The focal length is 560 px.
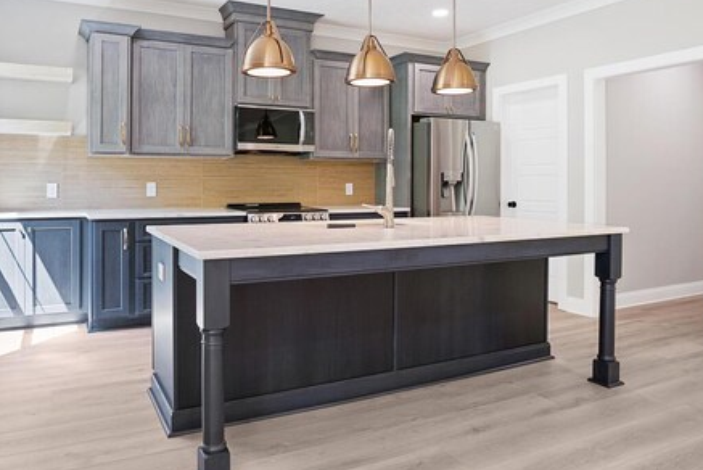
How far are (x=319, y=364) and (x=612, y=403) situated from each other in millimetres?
1498

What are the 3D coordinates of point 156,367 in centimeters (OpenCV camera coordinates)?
(-101, 68, 286)

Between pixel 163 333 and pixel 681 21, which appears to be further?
pixel 681 21

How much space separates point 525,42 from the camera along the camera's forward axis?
5296mm

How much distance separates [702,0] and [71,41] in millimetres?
4718

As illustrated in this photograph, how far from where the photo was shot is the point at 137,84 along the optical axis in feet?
13.9

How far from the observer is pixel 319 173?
5534 millimetres

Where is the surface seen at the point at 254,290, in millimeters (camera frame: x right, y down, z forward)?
(-454, 255, 2587)

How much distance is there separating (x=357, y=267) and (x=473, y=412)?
3.38ft

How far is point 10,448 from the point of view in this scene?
2287 millimetres

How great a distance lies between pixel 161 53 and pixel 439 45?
3.14 metres

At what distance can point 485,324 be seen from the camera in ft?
11.2

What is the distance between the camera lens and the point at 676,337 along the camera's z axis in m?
4.30

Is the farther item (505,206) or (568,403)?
(505,206)

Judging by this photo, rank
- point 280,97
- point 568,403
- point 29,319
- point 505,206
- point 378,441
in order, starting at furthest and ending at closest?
point 505,206 > point 280,97 > point 29,319 > point 568,403 > point 378,441

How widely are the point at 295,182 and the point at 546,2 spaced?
273 centimetres

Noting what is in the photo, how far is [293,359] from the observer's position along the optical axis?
9.03 ft

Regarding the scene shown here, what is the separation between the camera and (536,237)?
9.17 ft

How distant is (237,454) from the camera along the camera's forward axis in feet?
7.63

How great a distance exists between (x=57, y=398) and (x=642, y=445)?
2.76 m

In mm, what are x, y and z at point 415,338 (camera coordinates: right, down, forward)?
(343, 561, 3138)

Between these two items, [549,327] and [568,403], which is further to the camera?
[549,327]

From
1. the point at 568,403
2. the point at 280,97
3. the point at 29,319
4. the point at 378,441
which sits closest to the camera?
the point at 378,441
